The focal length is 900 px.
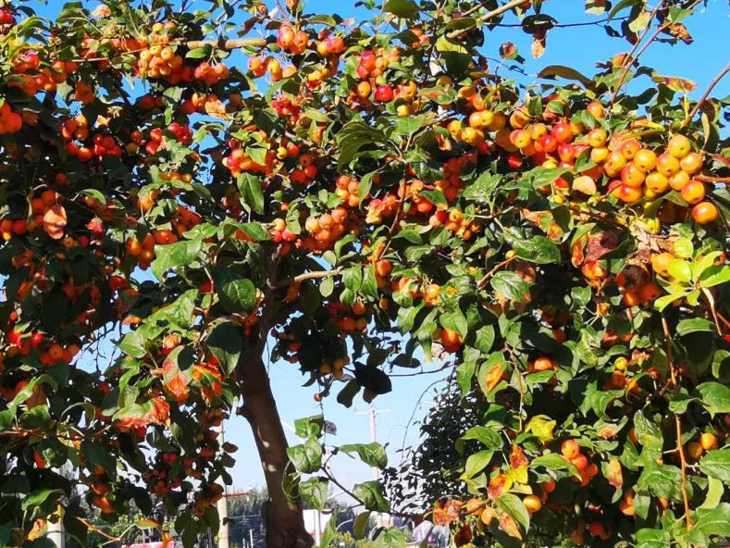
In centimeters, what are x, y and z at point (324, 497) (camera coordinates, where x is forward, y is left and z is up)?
(195, 9, -48)

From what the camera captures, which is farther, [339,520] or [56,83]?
[56,83]

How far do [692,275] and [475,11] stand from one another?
4.06 ft

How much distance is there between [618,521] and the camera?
2.42 metres

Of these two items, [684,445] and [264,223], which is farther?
[264,223]

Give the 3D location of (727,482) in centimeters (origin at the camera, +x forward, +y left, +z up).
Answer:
(195, -73, -42)

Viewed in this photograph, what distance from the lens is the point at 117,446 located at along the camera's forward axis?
243 cm

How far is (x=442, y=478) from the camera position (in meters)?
3.01

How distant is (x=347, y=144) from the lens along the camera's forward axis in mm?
2506

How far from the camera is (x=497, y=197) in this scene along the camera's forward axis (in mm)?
2455

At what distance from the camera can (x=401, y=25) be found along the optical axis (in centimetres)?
277

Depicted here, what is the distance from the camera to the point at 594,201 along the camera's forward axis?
2112mm

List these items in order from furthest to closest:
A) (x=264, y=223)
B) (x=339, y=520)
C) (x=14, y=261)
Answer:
(x=264, y=223) → (x=14, y=261) → (x=339, y=520)

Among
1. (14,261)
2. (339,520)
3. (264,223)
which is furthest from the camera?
(264,223)

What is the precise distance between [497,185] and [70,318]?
4.32 feet

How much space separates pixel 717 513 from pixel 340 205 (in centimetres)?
130

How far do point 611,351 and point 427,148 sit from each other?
78 cm

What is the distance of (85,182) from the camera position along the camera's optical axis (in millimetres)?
2761

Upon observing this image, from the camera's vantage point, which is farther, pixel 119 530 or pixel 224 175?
pixel 224 175

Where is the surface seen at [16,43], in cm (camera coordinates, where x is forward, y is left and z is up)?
(243, 99, 66)

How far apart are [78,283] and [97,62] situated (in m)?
0.78

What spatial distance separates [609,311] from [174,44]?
5.06ft

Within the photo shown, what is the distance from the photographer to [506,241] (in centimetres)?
232
